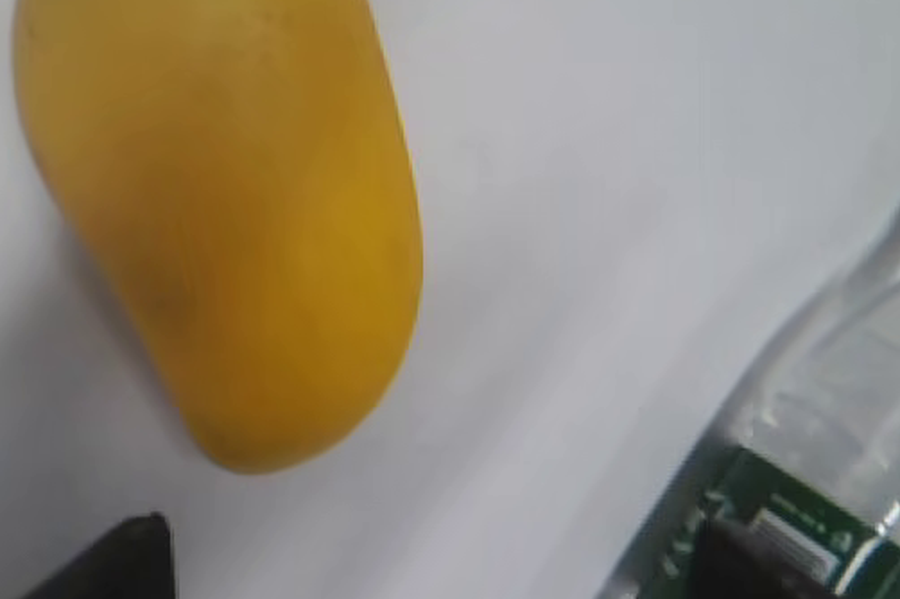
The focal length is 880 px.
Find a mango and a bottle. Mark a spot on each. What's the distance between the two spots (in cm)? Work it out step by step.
Mango: at (207, 104), depth ~ 13.9 cm
Bottle: at (841, 451), depth ~ 22.1 cm
Difference across the image ~ 15.3 cm
Depth difference = 22.1 - 13.9 = 8.2 cm
Total distance = sqrt(difference across the image**2 + depth difference**2) = sqrt(15.3**2 + 8.2**2) = 17.4 cm
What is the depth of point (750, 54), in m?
0.223
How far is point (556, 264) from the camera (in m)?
0.223
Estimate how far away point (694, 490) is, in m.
0.259
